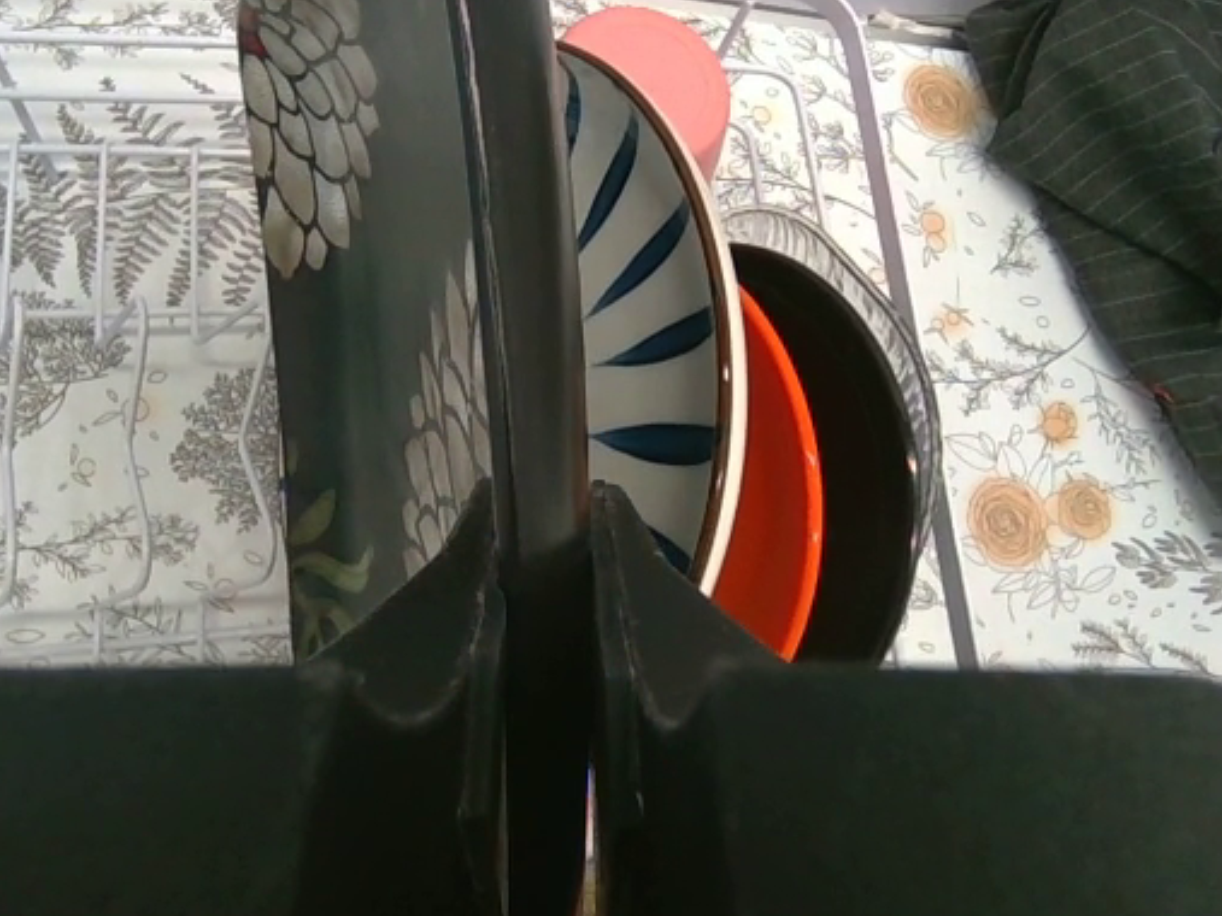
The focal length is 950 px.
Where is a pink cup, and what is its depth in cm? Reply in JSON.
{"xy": [651, 66], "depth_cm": 26.6}
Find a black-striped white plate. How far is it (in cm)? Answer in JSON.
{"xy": [651, 314], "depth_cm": 21.5}
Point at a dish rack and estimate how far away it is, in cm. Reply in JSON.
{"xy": [61, 278], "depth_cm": 34.3}
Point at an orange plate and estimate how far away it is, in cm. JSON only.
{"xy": [779, 495], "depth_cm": 22.7}
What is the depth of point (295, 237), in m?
0.243
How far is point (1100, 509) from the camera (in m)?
0.420
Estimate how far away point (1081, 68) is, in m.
0.403
